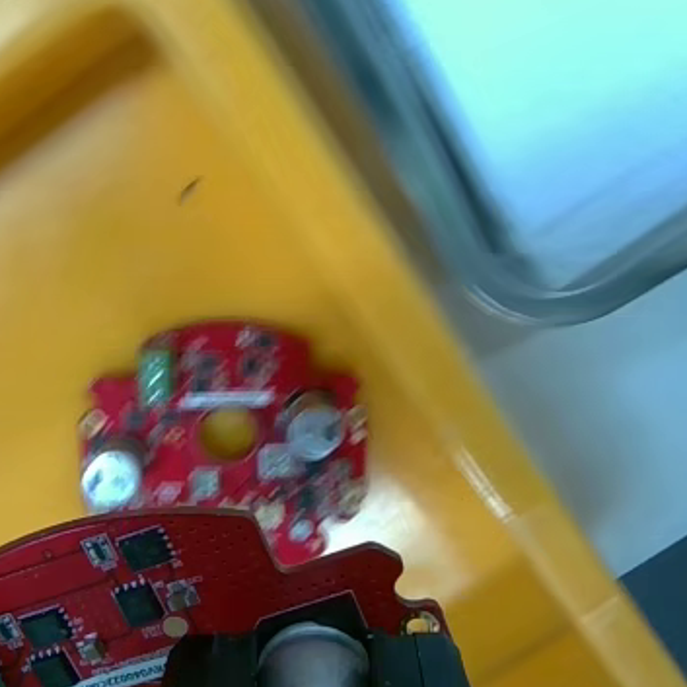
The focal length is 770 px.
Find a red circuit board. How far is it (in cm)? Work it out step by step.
Position in the image: (292, 503)
Endpoints: (100, 377), (364, 477)
Apparent span = sqrt((364 - 100)^2 + (477 - 377)^2) = 282 px
Physical span: about 9.1 cm
Depth = focal length * physical span / apparent span = 770 * 9.1 / 282 = 24.8 cm
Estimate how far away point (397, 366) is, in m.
0.182
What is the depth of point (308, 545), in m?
0.254
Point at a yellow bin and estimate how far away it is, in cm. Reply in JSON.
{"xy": [74, 156], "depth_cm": 22.0}
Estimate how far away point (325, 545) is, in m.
0.257
